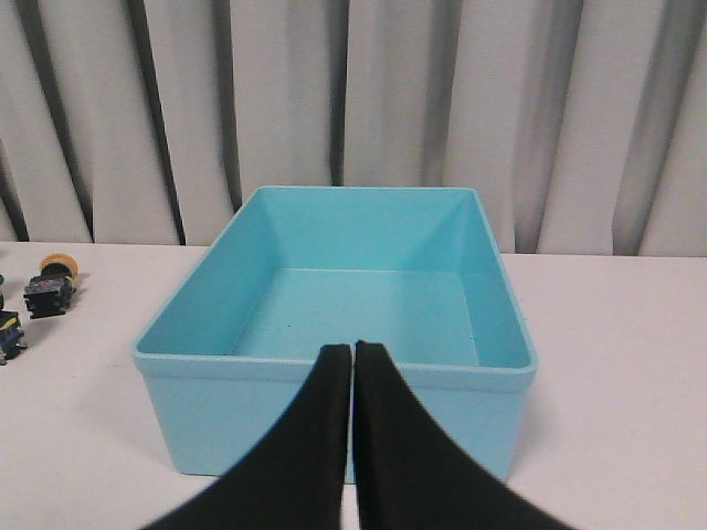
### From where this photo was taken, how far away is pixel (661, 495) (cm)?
around 36.2 cm

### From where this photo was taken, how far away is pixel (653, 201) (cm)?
around 65.7 cm

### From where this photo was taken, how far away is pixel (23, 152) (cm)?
around 67.0 cm

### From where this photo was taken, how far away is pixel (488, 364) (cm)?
around 43.4 cm

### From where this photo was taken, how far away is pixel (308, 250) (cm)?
around 63.2 cm

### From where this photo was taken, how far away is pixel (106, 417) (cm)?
around 43.0 cm

